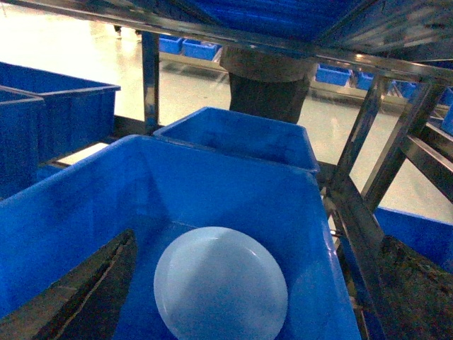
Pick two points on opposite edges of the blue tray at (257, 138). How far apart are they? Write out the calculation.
Physical size ≈ 33.2 cm
Edge pixels: (176, 121), (312, 150)
Size in the image = √((312 - 176)² + (150 - 121)²) = 139 px
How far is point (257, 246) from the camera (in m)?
0.486
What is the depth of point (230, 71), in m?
1.072
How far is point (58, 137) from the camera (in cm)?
74.8
